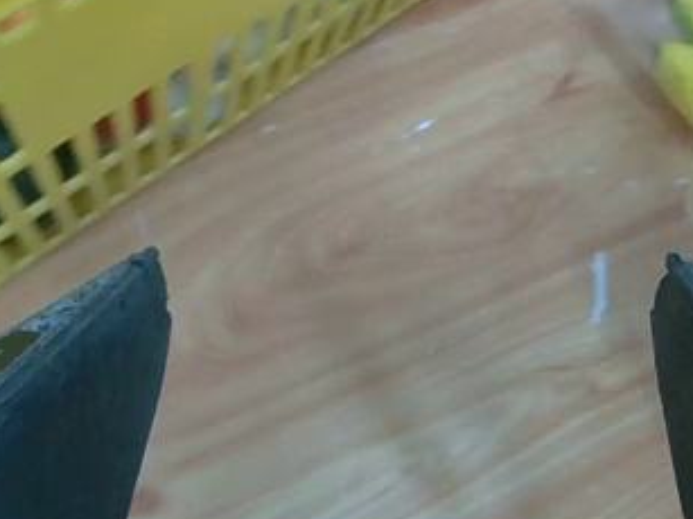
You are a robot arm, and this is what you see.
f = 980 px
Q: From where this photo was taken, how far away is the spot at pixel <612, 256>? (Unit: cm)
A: 43.2
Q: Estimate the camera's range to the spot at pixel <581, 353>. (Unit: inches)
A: 16.4
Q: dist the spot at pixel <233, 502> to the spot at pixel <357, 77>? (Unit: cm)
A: 19.1
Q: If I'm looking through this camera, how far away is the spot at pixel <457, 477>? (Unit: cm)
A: 39.3
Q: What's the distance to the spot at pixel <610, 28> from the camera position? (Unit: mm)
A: 472
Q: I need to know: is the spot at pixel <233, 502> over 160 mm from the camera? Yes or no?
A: yes
